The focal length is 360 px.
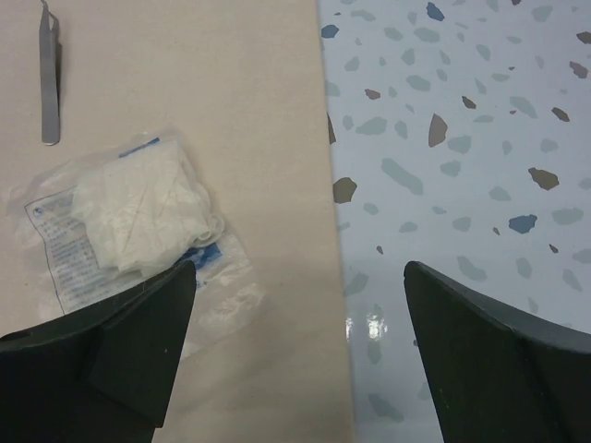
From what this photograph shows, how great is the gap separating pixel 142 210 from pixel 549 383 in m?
0.184

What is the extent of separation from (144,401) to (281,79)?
0.211 meters

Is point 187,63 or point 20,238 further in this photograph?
point 187,63

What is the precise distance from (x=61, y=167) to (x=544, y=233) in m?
0.286

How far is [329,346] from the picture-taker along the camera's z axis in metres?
0.181

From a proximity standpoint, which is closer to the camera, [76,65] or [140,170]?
[140,170]

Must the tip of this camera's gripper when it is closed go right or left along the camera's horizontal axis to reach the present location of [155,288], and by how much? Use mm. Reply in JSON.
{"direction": "left", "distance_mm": 44}

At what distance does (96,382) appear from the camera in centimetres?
7.8

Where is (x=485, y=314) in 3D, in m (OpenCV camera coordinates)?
(0.045, 0.021, 0.089)

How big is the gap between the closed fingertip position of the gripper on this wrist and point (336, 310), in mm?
50

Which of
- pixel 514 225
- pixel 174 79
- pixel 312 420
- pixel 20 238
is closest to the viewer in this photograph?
pixel 312 420

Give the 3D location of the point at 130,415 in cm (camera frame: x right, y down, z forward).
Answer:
(-4.5, 4.9, 9.4)

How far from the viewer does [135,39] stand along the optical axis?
0.833 ft

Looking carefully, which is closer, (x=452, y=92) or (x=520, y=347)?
(x=520, y=347)

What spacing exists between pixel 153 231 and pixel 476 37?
0.277 meters

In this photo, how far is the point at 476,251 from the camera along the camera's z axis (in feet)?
0.683

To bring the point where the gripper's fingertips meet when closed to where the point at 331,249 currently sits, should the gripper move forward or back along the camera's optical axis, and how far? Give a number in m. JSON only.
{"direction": "forward", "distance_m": 0.051}

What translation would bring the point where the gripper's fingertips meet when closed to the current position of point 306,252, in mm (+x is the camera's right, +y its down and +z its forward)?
(3, -4, 50)

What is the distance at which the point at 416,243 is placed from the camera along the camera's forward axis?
0.683 feet

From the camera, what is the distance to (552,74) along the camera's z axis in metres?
0.270

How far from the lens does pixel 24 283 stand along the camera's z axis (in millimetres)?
182

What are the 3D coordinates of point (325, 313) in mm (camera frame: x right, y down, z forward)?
(12, 44, 187)

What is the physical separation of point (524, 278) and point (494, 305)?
0.130 meters

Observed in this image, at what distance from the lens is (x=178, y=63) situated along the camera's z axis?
0.248 m

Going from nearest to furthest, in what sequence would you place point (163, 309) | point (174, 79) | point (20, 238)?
point (163, 309) → point (20, 238) → point (174, 79)

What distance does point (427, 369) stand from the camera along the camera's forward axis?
0.409 ft

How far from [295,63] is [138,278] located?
176mm
